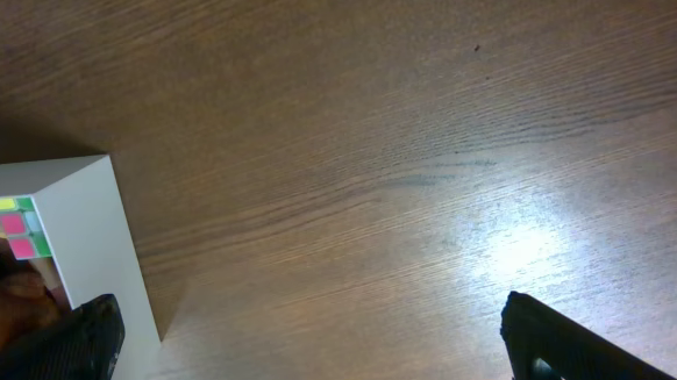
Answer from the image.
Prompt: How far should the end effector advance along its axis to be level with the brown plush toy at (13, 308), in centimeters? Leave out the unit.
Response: 15

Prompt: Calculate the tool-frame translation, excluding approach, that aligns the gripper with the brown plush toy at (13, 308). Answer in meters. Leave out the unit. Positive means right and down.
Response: [-0.23, 0.15]

